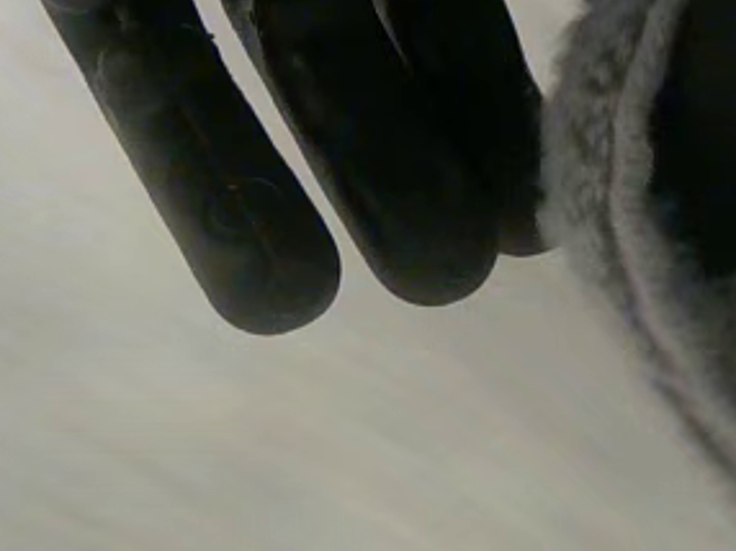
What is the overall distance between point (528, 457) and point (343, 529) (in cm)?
10.9

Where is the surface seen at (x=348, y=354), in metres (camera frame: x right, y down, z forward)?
(-0.010, 0.045, 0.580)

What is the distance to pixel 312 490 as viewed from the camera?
0.562 meters

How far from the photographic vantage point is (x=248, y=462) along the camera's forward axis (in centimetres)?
56.8

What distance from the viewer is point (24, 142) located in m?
0.618

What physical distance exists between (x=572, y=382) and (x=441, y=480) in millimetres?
93

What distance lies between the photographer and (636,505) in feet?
1.801

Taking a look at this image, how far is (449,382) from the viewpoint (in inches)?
22.55

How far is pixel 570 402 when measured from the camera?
0.566 metres

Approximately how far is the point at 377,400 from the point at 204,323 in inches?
4.15

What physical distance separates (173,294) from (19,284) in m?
0.084

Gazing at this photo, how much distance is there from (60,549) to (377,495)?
168 millimetres

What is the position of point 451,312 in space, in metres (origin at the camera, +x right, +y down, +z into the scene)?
(0.049, 0.022, 0.583)

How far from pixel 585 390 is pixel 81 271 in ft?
0.954

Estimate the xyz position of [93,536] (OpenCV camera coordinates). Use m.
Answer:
(-0.143, 0.140, 0.562)

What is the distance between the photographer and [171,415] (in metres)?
0.576

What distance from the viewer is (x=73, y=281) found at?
59.7 cm

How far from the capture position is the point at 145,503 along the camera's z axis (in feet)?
1.855
